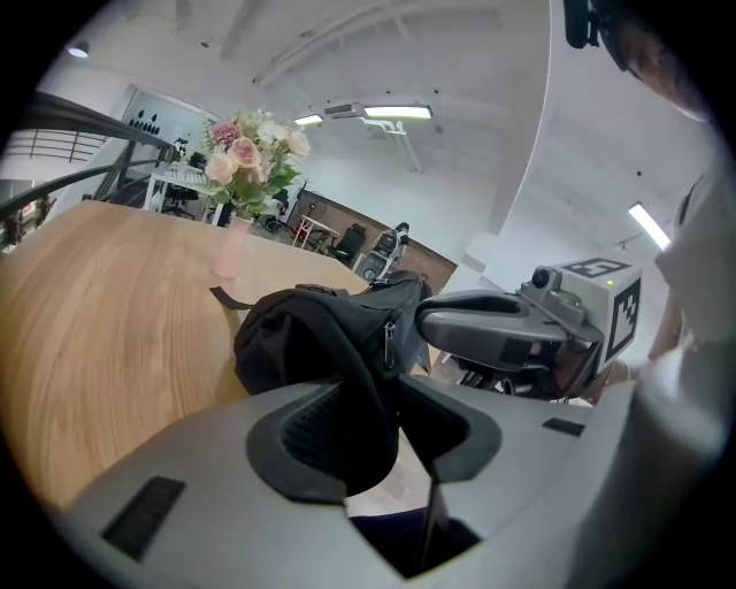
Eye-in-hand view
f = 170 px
- Depth reading at the point at (455, 245)?
- 283 cm
- Which of the two, the point at (416, 395) or the point at (342, 330), is further from the camera?
- The point at (342, 330)
- Which one is more distant from the lens: the point at (369, 146) or the point at (450, 229)?
- The point at (369, 146)
